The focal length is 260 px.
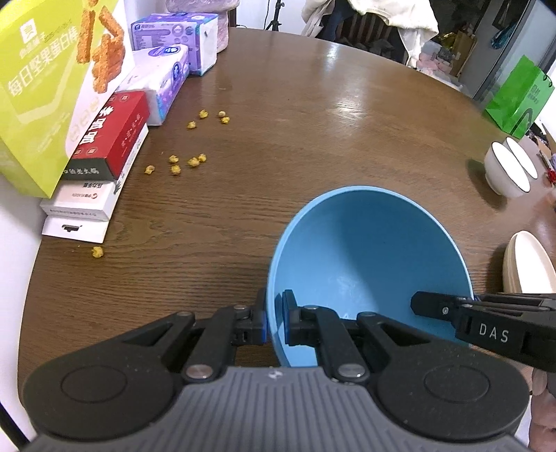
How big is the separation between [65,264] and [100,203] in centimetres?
7.5

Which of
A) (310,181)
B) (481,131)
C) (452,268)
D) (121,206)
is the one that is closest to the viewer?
(452,268)

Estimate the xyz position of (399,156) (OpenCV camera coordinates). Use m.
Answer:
(0.180, -0.111, 0.340)

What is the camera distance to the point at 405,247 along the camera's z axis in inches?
7.37

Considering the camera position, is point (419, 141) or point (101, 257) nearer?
point (101, 257)

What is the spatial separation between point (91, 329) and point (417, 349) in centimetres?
24.4

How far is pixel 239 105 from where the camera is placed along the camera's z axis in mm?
335

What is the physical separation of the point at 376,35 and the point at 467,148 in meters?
1.08

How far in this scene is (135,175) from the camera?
257mm

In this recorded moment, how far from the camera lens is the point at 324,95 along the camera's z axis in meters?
0.38

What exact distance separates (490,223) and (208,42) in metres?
0.54

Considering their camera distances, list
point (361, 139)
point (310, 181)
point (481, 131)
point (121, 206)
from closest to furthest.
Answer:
point (121, 206) < point (310, 181) < point (361, 139) < point (481, 131)

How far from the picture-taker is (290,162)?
296 millimetres

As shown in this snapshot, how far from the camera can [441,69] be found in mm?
2605

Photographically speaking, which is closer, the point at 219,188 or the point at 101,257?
the point at 101,257

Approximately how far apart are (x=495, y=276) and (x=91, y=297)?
0.50 metres

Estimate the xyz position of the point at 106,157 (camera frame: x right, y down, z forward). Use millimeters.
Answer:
(-154, -68, 193)

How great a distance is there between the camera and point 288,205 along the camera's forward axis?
26.8 centimetres

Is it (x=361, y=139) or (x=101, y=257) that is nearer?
(x=101, y=257)

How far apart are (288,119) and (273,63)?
0.18 meters

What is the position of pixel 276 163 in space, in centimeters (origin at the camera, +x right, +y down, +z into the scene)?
(0.0, -8.0, 29.2)

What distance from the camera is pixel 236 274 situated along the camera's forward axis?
0.743 feet

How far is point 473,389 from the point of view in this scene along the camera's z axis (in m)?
0.04
